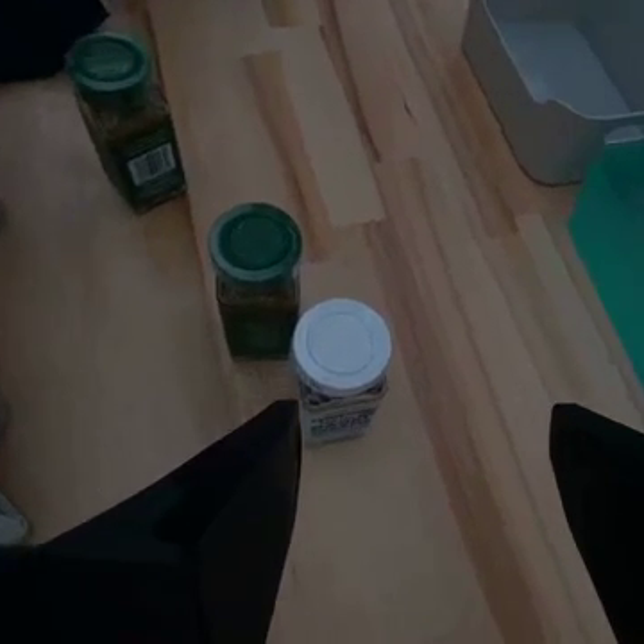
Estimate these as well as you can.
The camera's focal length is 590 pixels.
How far apart are the fingertips and the white-topped jar located at (338, 365)? A rough figure will do. 15 centimeters
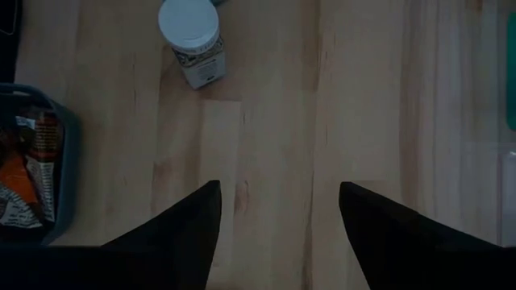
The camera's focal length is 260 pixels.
How far apart are the fingertips and the white-topped jar located at (191, 36)? A rough figure will do. 15 centimeters
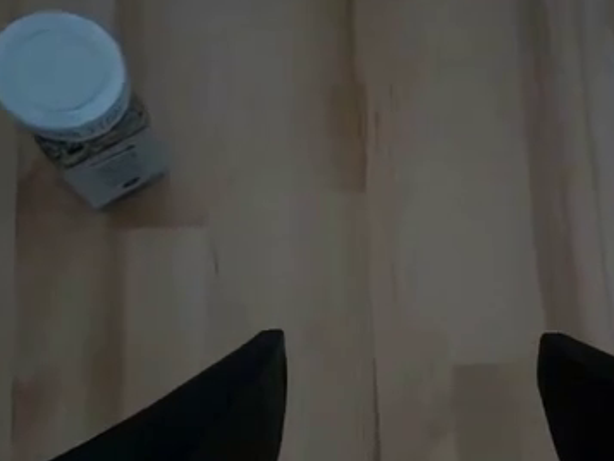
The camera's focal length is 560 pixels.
How far apart are the fingertips and the white-topped jar located at (73, 100)? A rough figure will do. 16 centimeters
